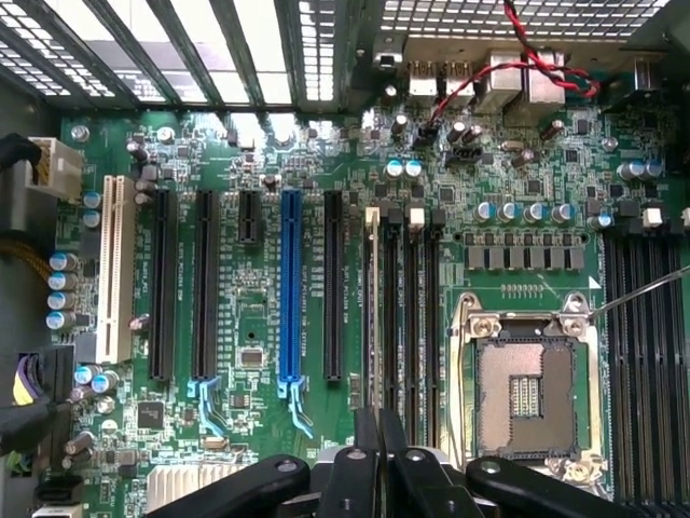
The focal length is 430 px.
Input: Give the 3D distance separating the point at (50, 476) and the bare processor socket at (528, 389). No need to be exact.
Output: ~23 cm.
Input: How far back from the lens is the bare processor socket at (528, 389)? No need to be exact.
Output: ~21 cm.
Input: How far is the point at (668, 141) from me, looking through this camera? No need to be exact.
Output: ~22 cm.
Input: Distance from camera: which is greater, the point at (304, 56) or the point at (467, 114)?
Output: The point at (467, 114).
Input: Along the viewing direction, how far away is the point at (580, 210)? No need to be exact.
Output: ~22 cm.
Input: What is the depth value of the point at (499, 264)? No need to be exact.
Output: ~21 cm.
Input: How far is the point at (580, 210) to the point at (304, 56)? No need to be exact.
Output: ~16 cm.
